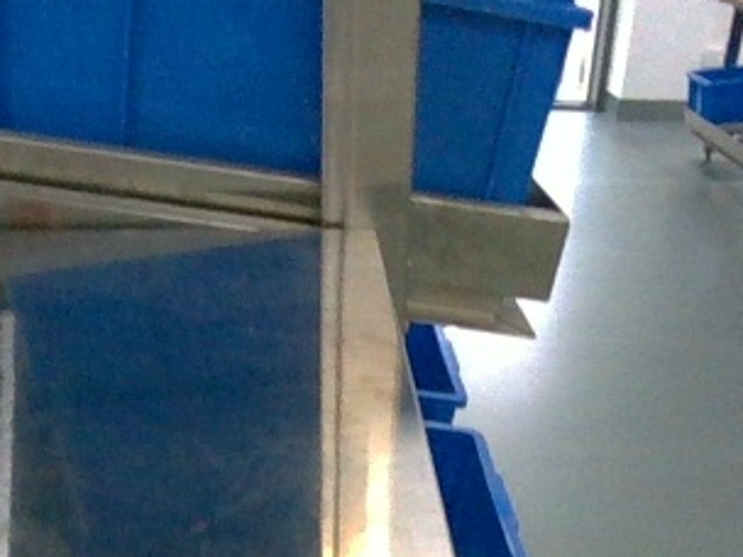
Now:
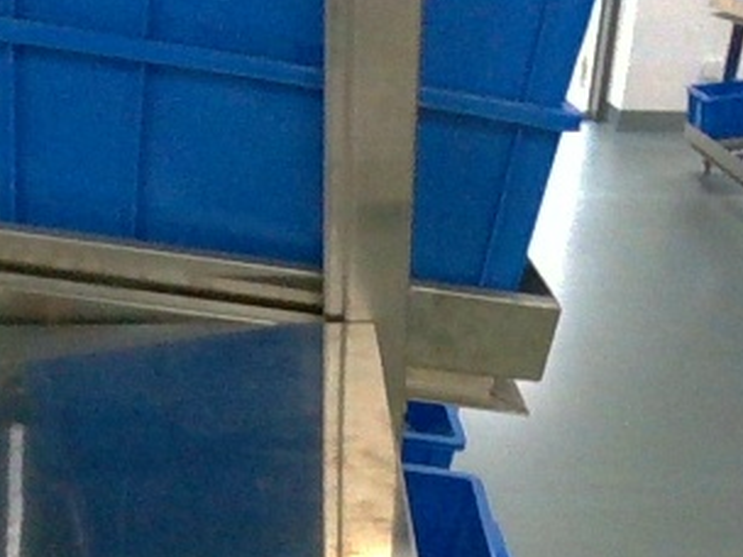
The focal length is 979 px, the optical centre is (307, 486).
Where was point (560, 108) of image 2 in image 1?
[571, 6]
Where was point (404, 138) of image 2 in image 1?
[407, 24]
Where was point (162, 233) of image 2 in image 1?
[153, 143]
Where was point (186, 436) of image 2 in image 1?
[175, 324]
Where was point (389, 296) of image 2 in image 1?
[391, 201]
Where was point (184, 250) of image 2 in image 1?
[175, 157]
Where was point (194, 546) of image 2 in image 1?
[181, 416]
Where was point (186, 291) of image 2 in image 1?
[178, 201]
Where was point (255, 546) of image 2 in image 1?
[247, 416]
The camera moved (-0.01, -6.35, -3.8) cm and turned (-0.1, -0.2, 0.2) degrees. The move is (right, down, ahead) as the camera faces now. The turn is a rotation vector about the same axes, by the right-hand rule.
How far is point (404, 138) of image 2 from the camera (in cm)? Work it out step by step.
Same point in image 1: (407, 24)
Lens distortion: small
With the camera's turn undone = (407, 24) rotated by (0.1, 0.2, -0.2) degrees = (409, 21)
Shift in y = 21 - 138 = -117 px
Pixels from centre = 21 - 486 = -465 px
Depth = (focal length * move down - pixels from centre * move ahead) / shift = (979 * (-6.35) - (-465) * (-3.8)) / (-117) = (-6216.65 - 1767) / (-117) = -7983.65 / (-117) = 68.2 cm
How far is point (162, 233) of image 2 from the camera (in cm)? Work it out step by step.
Same point in image 1: (153, 143)
Lens distortion: small
With the camera's turn undone = (153, 143) rotated by (0.1, 0.2, -0.2) degrees = (155, 142)
Shift in y = 142 - 233 = -91 px
Pixels from centre = 142 - 486 = -344 px
Depth = (focal length * move down - pixels from centre * move ahead) / shift = (979 * (-6.35) - (-344) * (-3.8)) / (-91) = (-6216.65 - 1307.2) / (-91) = -7523.85 / (-91) = 82.7 cm
